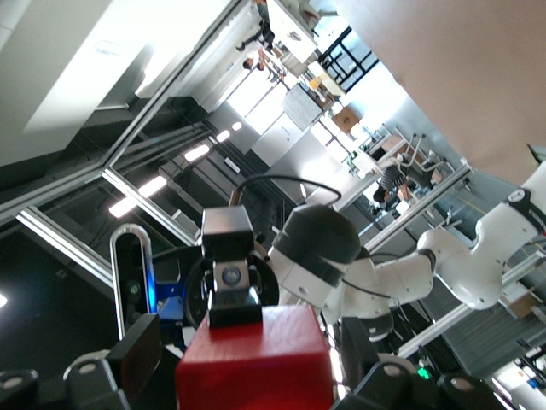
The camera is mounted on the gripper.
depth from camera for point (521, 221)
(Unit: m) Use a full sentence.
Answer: From the lens, point (521, 221) is about 0.773m away.
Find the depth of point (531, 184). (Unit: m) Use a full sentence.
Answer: The range from the camera to point (531, 184) is 0.801m.
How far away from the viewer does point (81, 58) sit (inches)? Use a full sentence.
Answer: Measured from the camera, point (81, 58) is 91.3in away.
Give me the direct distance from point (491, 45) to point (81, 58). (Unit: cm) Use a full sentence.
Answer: The actual distance between point (491, 45) and point (81, 58) is close to 256.1cm.
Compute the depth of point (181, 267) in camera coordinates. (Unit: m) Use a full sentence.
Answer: The camera is separated from point (181, 267) by 0.242m.
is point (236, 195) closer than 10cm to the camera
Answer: no
